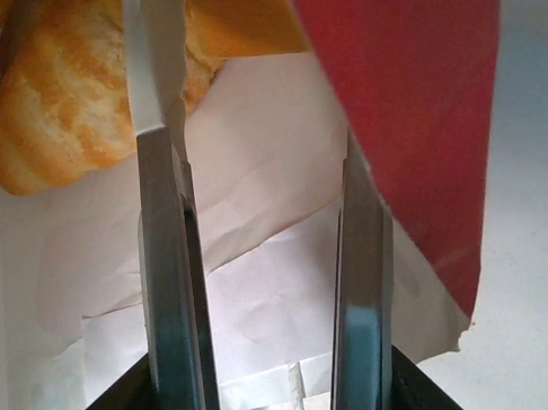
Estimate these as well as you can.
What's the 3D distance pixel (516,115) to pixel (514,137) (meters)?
0.010 m
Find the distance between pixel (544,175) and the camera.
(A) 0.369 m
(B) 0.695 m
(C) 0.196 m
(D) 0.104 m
(C)
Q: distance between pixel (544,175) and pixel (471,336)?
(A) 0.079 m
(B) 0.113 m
(A)
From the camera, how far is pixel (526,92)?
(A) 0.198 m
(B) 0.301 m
(A)
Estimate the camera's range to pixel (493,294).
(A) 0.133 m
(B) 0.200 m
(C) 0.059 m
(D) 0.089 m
(B)
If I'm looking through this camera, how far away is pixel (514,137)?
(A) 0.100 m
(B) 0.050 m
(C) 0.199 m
(C)
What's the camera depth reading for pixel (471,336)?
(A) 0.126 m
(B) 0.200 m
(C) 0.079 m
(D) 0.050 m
(B)
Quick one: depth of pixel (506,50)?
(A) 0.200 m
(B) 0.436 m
(A)
